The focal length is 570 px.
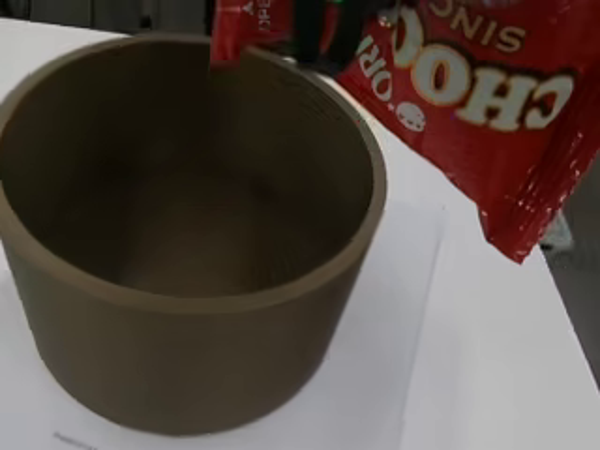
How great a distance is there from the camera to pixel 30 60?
22.55 inches

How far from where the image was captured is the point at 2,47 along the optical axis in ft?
1.897

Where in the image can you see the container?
[188,233]

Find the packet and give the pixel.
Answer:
[467,104]

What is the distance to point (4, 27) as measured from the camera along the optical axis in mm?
600

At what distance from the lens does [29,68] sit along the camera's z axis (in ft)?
1.856
